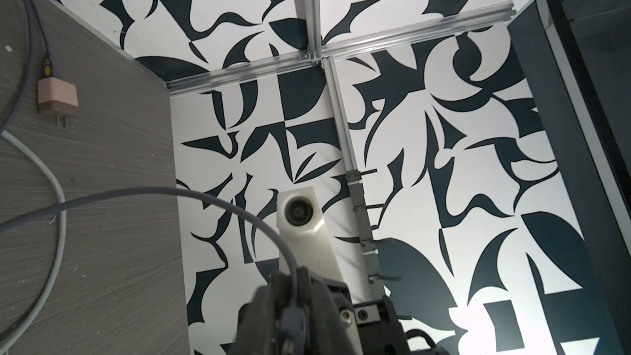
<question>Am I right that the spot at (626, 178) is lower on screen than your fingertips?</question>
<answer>No.</answer>
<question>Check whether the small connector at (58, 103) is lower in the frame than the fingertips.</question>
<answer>No.</answer>
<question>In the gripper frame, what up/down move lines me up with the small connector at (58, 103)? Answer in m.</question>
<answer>Down: 0.037 m.</answer>
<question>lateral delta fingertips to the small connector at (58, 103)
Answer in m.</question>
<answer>Left: 0.315 m.</answer>
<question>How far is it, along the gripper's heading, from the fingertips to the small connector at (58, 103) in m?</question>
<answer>About 0.306 m.</answer>
